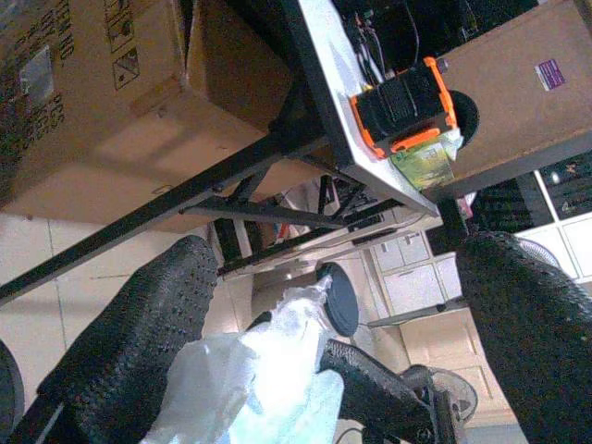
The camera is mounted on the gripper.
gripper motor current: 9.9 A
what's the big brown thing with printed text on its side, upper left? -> a cardboard box
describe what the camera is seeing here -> A gripper with black fingers is near a crumpled whitish, see-through-looking item in a cluttered room with a table, a large carton, a fan and a tiled floor.
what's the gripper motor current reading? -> The gripper motor current is 9.9 A.
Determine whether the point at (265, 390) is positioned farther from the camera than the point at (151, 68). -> No.
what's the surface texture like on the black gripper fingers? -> They're covered in small raised bumps.
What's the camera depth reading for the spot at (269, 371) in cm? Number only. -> 6.7
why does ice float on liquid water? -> Ice is less dense than liquid water because its molecules spread into an open crystal structure when it freezes.
